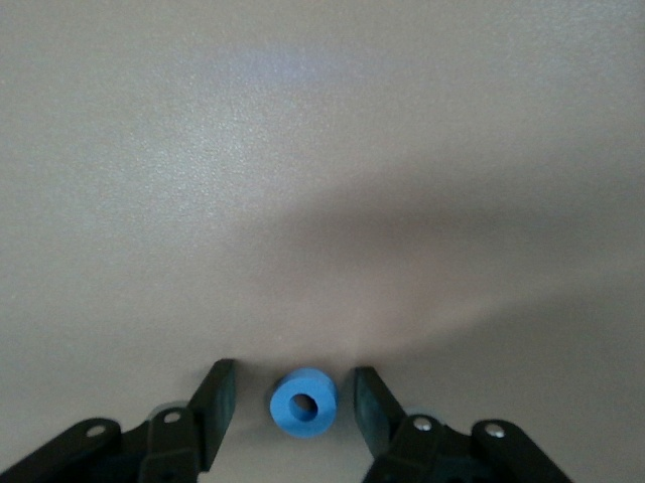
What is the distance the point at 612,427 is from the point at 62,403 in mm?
218

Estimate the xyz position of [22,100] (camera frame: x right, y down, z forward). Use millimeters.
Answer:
(-114, -54, 146)

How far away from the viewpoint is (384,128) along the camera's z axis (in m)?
0.137

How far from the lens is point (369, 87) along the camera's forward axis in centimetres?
13.5

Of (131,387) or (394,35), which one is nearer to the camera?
(394,35)

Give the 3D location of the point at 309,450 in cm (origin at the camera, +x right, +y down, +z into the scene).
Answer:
(-0.6, 8.4, 15.6)

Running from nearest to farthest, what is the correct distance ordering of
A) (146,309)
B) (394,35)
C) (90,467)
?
(90,467)
(394,35)
(146,309)

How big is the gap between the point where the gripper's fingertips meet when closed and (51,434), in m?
0.108

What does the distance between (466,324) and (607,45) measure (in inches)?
4.13

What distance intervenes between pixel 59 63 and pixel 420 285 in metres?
0.157

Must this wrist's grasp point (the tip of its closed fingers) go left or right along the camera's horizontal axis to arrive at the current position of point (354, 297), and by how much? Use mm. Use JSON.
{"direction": "right", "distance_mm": 22}

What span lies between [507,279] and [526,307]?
1.3 cm

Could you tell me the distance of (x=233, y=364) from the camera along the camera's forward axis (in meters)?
0.154

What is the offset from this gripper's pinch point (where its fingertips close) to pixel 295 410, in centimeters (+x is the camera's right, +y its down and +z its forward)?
(0.0, 0.5, -1.4)

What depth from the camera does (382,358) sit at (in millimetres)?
148

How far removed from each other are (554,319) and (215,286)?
12.7 centimetres

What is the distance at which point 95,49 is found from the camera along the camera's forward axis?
0.141 m

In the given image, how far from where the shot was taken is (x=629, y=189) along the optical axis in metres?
0.133

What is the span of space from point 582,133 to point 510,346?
0.079 m

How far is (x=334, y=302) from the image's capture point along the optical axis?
14.7 centimetres

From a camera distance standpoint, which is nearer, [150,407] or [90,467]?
[90,467]

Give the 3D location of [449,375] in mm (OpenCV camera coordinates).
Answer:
(47, 50, 147)

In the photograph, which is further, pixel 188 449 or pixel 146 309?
pixel 146 309

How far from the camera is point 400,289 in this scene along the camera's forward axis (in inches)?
5.67

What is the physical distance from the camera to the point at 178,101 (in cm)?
14.1

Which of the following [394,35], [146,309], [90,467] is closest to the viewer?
[90,467]

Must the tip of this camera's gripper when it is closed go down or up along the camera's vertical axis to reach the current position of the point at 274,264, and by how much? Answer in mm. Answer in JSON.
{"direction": "up", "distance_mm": 52}
